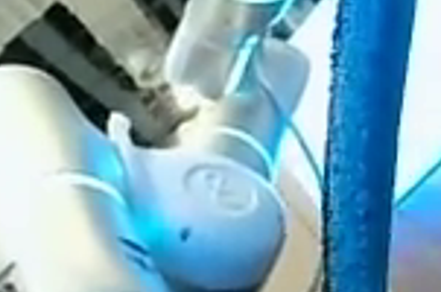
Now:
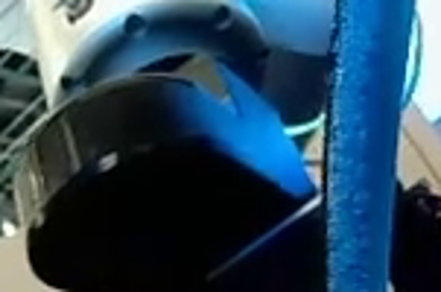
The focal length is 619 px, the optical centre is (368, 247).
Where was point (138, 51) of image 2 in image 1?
out of view
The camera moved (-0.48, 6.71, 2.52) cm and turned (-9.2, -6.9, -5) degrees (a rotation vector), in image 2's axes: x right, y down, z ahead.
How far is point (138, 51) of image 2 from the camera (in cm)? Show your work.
Match in image 1: out of view, so can't triangulate
Depth by eye ≈ 21.0 cm
